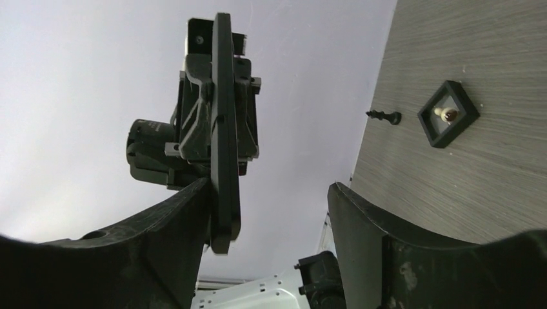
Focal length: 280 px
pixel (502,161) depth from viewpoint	31 cm.
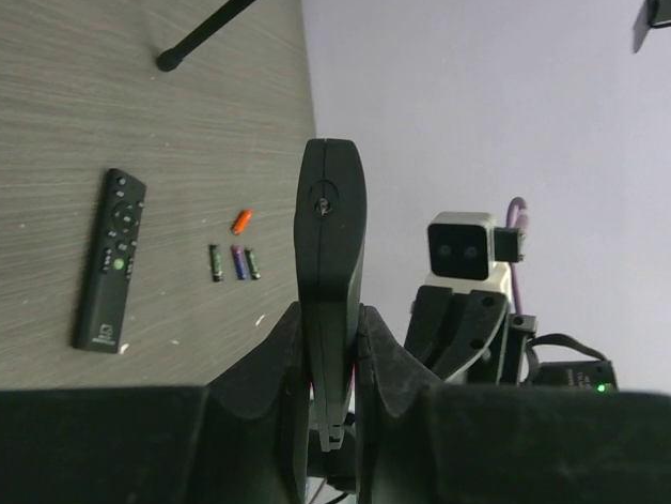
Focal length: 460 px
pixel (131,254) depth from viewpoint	40 cm.
